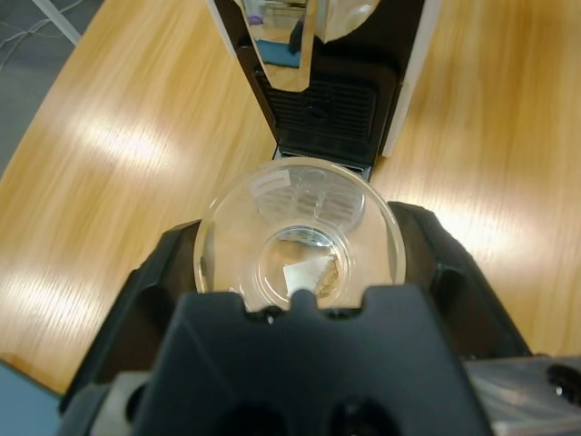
depth reading for pixel column 221, row 323 (centimetres): 5.5
measured depth of pixel column 43, row 47 (centimetres): 146.1
pixel column 1, row 290 depth estimate (centimetres): 26.8
farther from lens, pixel column 33, row 170 or pixel column 275, row 130: pixel column 33, row 170
viewer distance to pixel column 353, row 23 (centimetres): 10.1
distance from camera to pixel column 136, row 319 (centimetres): 7.5
dist pixel column 136, row 319 to pixel column 1, row 290 (centimetres): 32.5
Euclidean distance pixel column 221, row 323 to pixel column 33, row 170 (centimetres): 38.5
